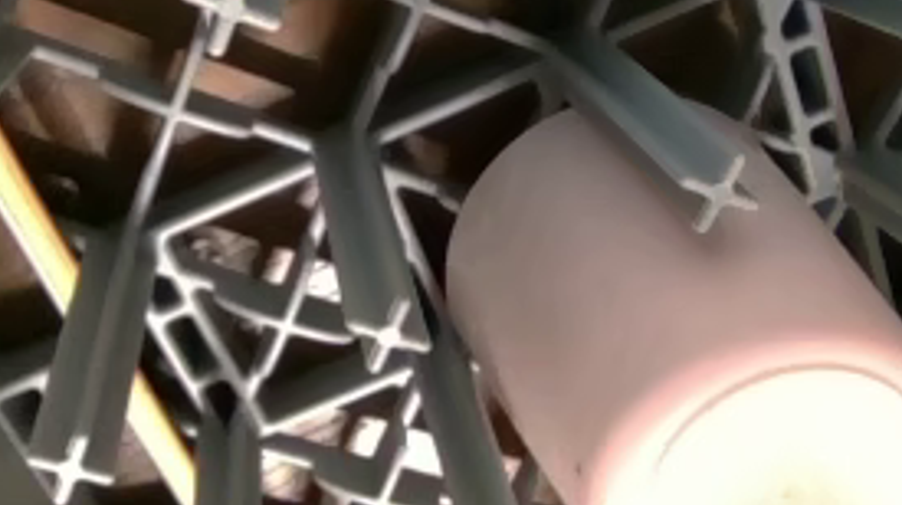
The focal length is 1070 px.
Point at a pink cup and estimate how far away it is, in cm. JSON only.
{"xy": [713, 378], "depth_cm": 14.9}
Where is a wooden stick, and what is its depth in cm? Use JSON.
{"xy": [44, 244], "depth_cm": 22.6}
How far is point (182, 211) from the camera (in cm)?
22.9
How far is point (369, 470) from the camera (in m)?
0.255
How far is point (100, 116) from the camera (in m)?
0.233
